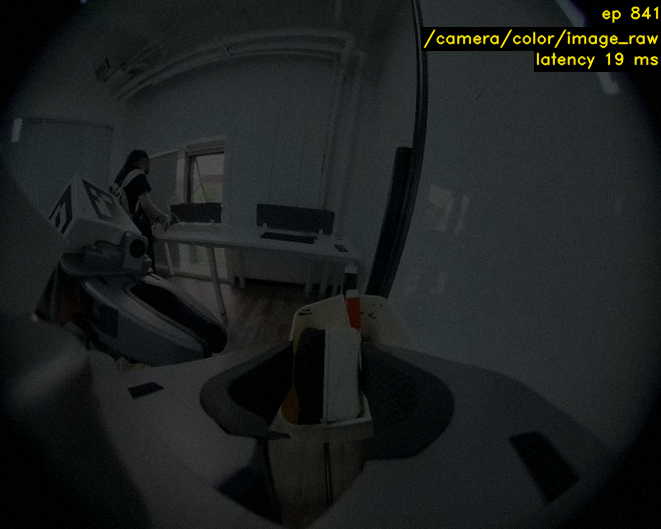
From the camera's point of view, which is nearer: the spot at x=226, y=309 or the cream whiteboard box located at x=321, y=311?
cream whiteboard box located at x=321, y=311
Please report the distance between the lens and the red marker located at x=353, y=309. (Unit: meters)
0.13
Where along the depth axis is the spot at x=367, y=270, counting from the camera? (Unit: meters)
1.28
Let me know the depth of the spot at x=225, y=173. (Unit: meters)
1.37
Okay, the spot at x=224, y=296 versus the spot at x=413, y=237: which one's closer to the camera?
spot at x=413, y=237
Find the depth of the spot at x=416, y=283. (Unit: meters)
0.12
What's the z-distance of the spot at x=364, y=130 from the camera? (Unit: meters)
1.30
